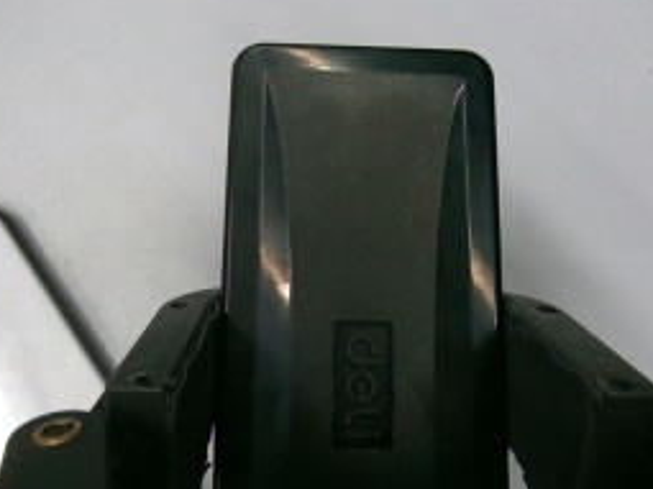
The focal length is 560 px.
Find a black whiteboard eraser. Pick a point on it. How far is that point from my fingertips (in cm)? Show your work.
Where the fingertips would meet: at (342, 321), depth ≈ 11.2 cm
Black whiteboard eraser: at (359, 328), depth ≈ 8.1 cm
Ahead = object depth − fingertip depth = 8.1 − 11.2 = -3.1 cm
Right of the fingertips ≈ 0.0 cm
Down from the fingertips ≈ -0.1 cm
Distance = √(ahead² + right² + down²) = √((-3.1)² + 0.0² + (-0.1)²) = 3.1 cm
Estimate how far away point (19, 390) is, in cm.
17.4
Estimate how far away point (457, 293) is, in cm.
8.3
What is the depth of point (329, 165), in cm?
8.5
